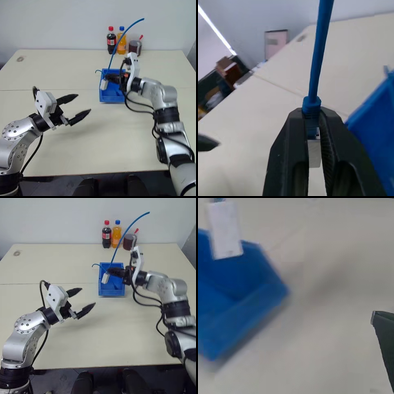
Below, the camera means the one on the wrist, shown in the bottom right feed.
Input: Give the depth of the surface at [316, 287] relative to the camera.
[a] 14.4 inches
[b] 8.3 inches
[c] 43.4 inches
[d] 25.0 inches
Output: a
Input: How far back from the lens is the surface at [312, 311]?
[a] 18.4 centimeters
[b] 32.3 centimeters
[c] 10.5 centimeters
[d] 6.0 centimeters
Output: b
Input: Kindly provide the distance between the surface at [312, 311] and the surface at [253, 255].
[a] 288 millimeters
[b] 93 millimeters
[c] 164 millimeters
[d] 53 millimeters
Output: b
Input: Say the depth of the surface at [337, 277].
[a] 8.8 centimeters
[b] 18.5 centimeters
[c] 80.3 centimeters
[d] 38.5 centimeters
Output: d
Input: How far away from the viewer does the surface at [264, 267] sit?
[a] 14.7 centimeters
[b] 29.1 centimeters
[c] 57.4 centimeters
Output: b
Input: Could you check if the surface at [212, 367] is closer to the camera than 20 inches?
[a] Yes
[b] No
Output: a
